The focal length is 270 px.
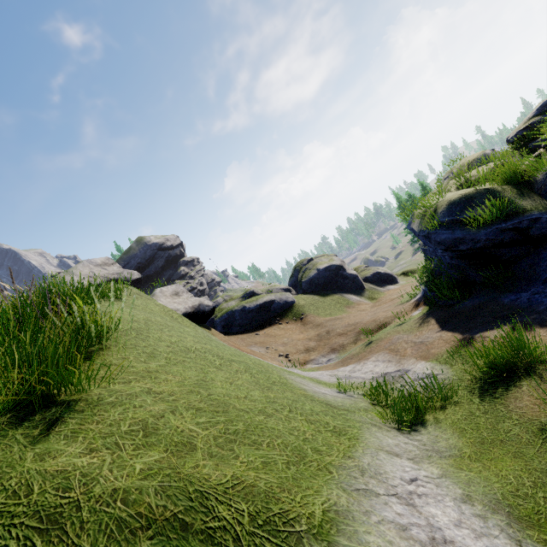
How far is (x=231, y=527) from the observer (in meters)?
2.04

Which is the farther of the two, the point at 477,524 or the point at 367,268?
the point at 367,268

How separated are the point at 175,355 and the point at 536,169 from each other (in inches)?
405

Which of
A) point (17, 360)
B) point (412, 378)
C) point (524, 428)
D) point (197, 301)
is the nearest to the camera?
point (17, 360)

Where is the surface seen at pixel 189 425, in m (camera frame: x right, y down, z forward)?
(-0.88, 1.59, 2.88)

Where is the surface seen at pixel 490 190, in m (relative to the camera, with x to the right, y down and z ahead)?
(6.49, -2.49, 8.19)

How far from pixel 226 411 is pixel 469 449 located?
370 cm

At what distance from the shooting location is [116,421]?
2658 millimetres

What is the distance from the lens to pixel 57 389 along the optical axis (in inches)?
109

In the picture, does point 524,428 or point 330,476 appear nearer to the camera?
point 330,476

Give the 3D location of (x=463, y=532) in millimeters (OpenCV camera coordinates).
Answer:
(1809, 2467, 2602)

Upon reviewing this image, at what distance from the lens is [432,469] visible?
359 centimetres

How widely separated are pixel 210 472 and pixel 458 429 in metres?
4.39

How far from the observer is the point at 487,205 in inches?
304

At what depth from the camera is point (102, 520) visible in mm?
1912

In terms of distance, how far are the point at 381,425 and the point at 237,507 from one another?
3.70m

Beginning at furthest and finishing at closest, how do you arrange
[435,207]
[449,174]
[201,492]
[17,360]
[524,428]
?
[449,174] → [435,207] → [524,428] → [17,360] → [201,492]

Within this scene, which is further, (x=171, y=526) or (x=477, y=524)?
(x=477, y=524)

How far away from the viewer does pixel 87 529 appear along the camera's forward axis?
185 centimetres

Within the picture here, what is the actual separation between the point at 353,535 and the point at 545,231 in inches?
350

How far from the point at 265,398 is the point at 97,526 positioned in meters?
2.50

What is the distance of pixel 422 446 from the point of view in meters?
4.21

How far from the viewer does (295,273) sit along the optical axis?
89.5 feet
